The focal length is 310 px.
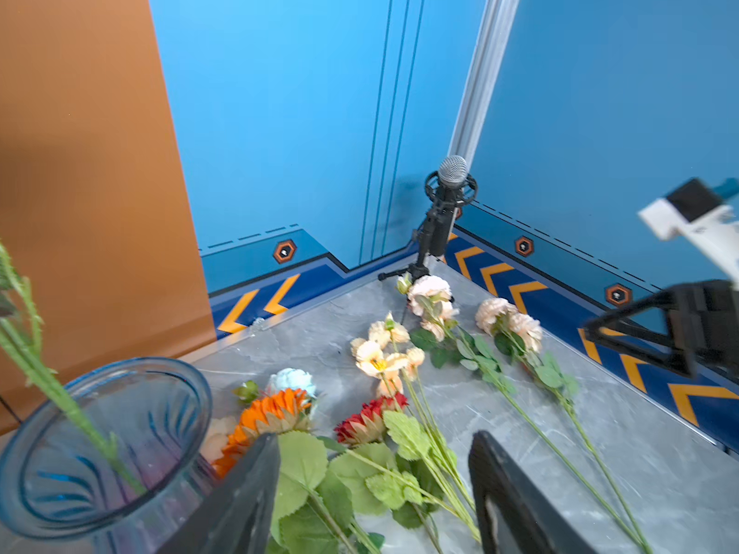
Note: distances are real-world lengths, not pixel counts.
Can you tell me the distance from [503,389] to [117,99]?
605 millimetres

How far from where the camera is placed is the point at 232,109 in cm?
39.5

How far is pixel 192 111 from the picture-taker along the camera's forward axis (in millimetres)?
368

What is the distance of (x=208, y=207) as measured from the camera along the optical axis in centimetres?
43.5

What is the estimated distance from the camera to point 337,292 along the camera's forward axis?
0.682 m

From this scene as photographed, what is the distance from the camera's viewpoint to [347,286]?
27.78 inches

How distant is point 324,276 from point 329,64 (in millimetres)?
363

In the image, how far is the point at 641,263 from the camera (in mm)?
547

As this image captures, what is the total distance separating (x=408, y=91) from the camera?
568mm

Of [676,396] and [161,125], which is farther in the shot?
[676,396]

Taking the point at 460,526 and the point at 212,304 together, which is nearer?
the point at 460,526

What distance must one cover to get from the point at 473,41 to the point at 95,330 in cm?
79.0

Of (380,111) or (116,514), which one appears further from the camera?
(380,111)

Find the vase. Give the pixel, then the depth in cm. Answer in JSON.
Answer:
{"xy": [172, 412], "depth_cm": 22.4}

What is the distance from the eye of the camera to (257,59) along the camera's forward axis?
0.387 m

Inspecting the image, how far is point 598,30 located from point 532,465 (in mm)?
653

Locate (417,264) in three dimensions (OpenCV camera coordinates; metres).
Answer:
(0.094, -0.024, 0.604)

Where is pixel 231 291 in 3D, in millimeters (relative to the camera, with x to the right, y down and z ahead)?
(-230, 22, 527)
